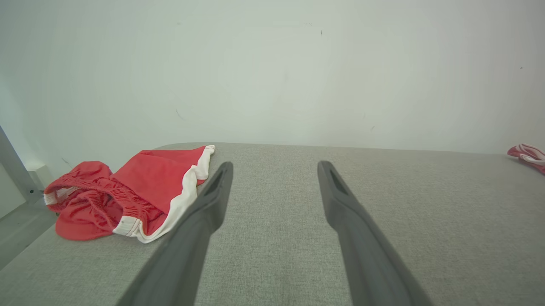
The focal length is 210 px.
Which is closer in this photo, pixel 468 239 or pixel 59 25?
pixel 468 239

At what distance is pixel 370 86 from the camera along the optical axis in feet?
1.807

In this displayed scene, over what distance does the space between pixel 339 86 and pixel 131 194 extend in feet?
1.734

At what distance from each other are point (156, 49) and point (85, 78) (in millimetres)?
247

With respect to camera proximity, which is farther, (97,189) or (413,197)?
(413,197)

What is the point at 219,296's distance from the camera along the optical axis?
7.21 inches

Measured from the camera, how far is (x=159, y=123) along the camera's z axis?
0.624 m

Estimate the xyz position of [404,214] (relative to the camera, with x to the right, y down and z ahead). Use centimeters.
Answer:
(17.1, 6.9, 26.3)

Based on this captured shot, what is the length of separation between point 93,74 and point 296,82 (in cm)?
58.3

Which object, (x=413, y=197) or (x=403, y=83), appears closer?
(x=413, y=197)

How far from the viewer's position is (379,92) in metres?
0.557

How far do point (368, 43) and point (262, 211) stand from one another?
0.503m

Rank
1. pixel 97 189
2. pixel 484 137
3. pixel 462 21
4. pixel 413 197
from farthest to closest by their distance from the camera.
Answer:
pixel 484 137 > pixel 462 21 > pixel 413 197 > pixel 97 189

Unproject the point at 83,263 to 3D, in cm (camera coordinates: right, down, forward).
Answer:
(-20.4, 11.1, 20.9)

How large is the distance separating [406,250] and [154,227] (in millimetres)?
284

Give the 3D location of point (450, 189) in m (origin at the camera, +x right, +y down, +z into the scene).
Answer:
(0.278, 0.044, 0.312)

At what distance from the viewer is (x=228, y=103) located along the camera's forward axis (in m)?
0.587

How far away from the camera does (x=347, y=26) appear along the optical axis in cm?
49.4

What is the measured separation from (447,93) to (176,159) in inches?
27.72

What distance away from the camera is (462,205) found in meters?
0.279

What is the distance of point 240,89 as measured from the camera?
0.570 m

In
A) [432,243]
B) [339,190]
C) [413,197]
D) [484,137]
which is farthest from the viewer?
[484,137]

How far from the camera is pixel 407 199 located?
0.286m
